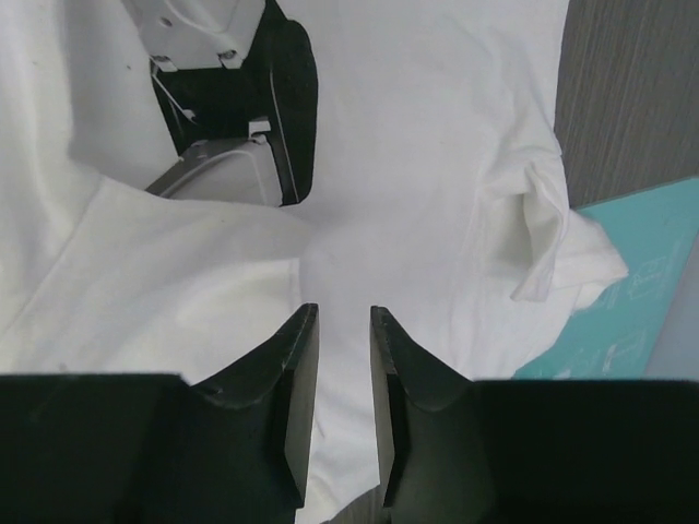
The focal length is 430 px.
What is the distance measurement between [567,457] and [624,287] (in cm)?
38.7

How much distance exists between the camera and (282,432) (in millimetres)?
73

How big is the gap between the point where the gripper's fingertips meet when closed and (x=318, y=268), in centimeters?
7.1

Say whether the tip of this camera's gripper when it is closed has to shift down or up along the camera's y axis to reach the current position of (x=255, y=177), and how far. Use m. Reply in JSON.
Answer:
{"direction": "up", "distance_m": 0.054}

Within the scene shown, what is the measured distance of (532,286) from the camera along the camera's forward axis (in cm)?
24.6

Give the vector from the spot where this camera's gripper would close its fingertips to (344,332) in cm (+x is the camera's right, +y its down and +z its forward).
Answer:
(-0.1, 2.2, 9.2)

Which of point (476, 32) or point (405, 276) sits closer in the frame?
point (476, 32)

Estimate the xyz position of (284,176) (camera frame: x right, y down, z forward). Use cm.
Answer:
(-3.0, -3.8, 19.0)

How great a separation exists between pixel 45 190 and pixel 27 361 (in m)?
0.07

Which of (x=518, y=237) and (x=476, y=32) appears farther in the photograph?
(x=518, y=237)

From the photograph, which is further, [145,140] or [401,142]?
[401,142]

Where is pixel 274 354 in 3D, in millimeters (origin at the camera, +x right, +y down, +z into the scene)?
(-17, 21, 95)

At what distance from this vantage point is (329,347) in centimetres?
24.2

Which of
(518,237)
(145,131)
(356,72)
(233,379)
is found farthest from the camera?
(518,237)

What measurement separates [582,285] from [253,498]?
0.983 feet

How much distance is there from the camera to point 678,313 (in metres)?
0.41

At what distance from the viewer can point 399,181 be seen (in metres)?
0.22

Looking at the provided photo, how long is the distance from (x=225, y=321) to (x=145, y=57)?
0.11 m

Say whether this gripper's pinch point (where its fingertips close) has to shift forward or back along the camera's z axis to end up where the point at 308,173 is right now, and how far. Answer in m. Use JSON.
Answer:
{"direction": "forward", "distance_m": 0.045}

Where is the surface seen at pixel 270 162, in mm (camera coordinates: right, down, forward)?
(-35, -43, 184)

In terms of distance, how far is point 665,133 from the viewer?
29.3 centimetres

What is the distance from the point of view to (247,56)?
16.3cm

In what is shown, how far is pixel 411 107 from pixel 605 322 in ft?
0.92

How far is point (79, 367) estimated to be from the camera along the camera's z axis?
17.5 centimetres

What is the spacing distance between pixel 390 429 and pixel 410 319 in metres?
0.18

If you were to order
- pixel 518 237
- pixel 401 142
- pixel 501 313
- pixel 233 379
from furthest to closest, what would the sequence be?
pixel 501 313
pixel 518 237
pixel 401 142
pixel 233 379

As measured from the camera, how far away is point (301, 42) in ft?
0.56
